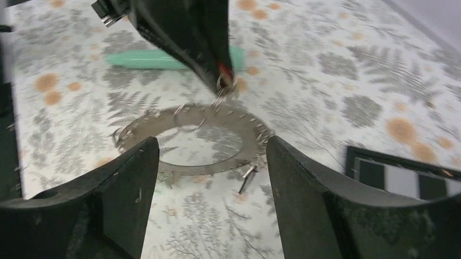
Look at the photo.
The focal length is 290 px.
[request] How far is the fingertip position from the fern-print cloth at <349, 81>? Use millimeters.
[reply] Estimated at 390 mm.
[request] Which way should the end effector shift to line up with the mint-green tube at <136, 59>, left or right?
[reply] left
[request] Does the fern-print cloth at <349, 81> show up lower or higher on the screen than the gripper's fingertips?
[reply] In the image, the fern-print cloth at <349, 81> appears higher than the gripper's fingertips.
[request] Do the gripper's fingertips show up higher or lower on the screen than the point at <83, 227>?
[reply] In the image, the gripper's fingertips appear higher than the point at <83, 227>.
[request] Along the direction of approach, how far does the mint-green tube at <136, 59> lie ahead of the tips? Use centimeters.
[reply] The mint-green tube at <136, 59>: 28.7 cm.
